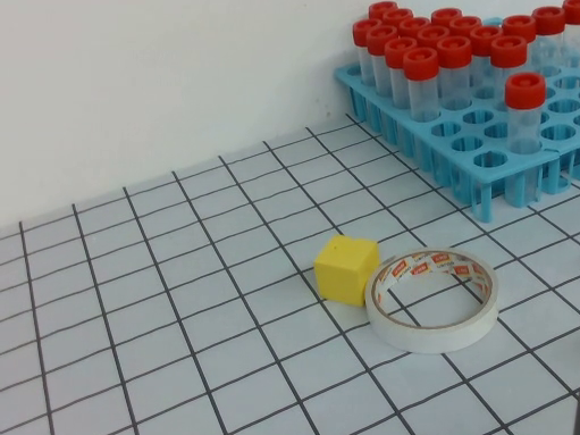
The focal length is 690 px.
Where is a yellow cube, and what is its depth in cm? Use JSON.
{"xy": [346, 261], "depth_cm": 48.0}
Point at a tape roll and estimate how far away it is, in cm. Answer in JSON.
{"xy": [450, 337], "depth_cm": 44.5}
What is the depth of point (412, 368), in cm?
44.1
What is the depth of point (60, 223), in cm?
62.7
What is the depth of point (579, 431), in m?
0.11
